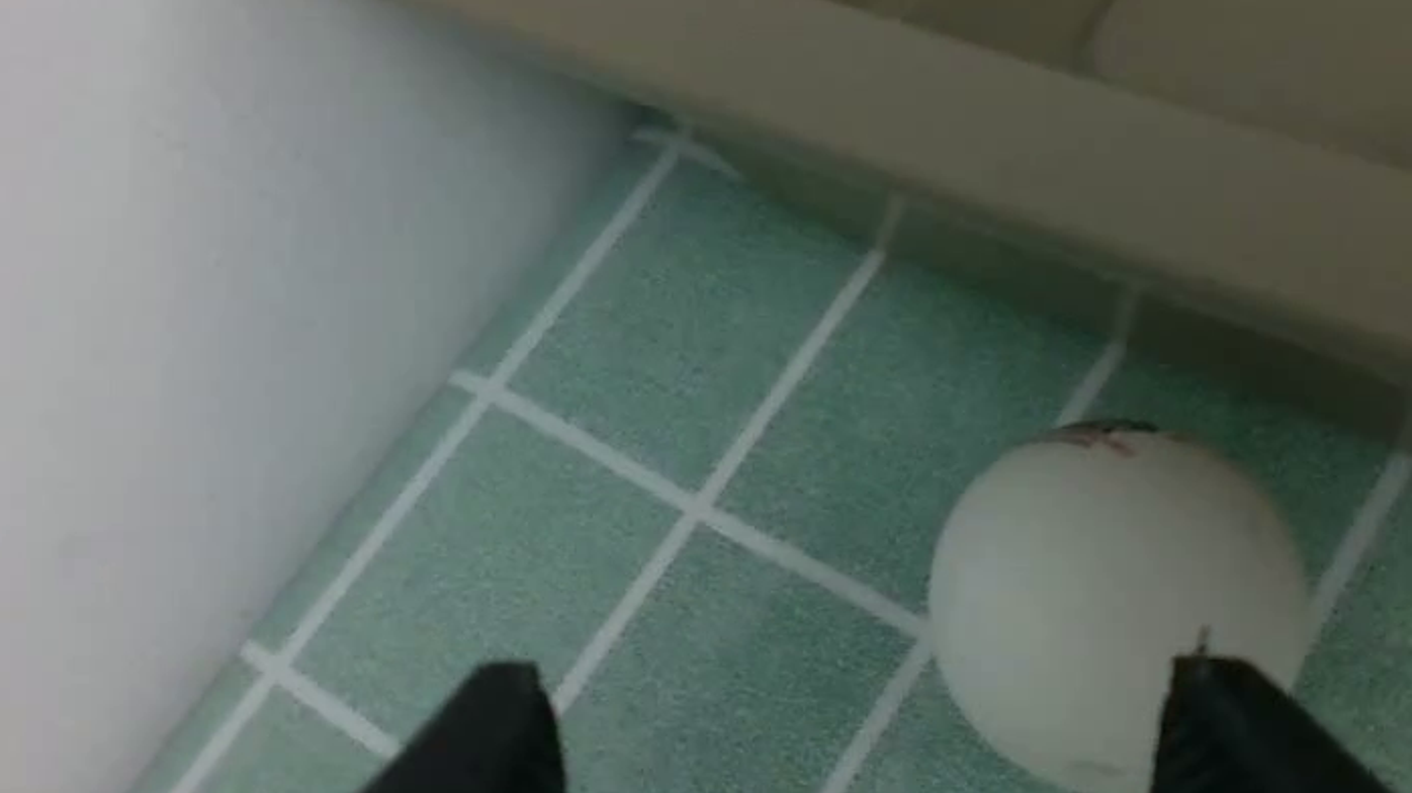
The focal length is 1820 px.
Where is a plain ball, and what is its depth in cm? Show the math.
Location: (1113, 565)
Edge pixels: (961, 711), (1255, 485)
Apparent size = sqrt((1255 - 961)^2 + (711 - 485)^2) = 371 px
True size: about 4.0 cm
Distance from the camera = focal length * true size / apparent size = 1820 * 4.0 / 371 = 19.6 cm
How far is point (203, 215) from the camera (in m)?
0.256
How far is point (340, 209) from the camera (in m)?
0.272
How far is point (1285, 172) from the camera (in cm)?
15.1
